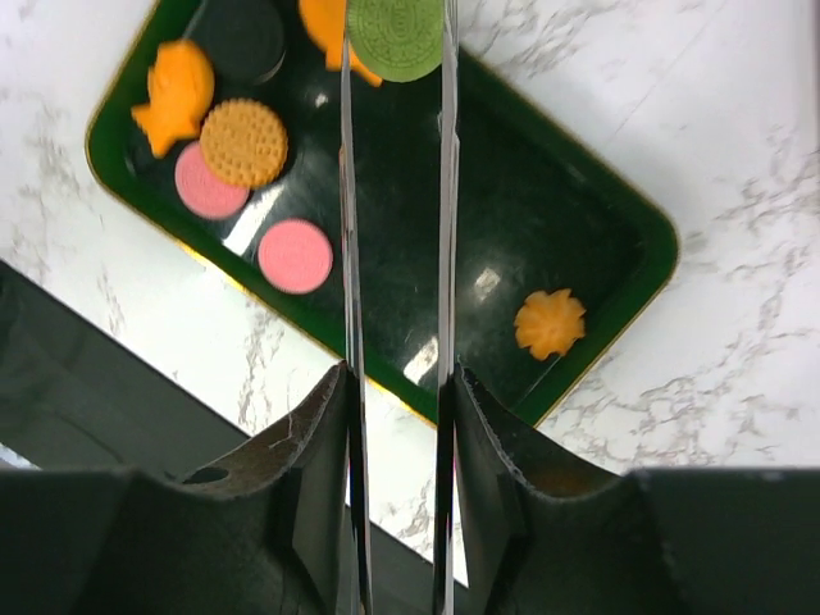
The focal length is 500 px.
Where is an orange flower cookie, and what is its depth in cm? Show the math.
Location: (547, 320)
Opposite edges: (517, 327), (583, 321)
Apparent size = √((583 − 517)² + (327 − 321)²) = 66 px
Real size ≈ 4.0 cm
Depth = focal length × real size ÷ apparent size = 500 × 4.0 ÷ 66 = 30.3 cm
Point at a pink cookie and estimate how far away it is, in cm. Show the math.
Location: (209, 197)
Opposite edges: (178, 160), (233, 213)
Apparent size = √((233 − 178)² + (213 − 160)²) = 76 px
Real size ≈ 4.4 cm
Depth = focal length × real size ÷ apparent size = 500 × 4.4 ÷ 76 = 28.9 cm
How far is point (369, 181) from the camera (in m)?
0.295
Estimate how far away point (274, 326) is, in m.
0.325
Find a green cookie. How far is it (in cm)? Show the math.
Location: (393, 35)
Opposite edges: (350, 41), (441, 41)
Apparent size = 441 − 350 = 91 px
Real size ≈ 3.6 cm
Depth = focal length × real size ÷ apparent size = 500 × 3.6 ÷ 91 = 19.8 cm
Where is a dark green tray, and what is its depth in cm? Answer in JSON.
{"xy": [551, 221], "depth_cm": 29.7}
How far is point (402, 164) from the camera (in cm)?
29.2
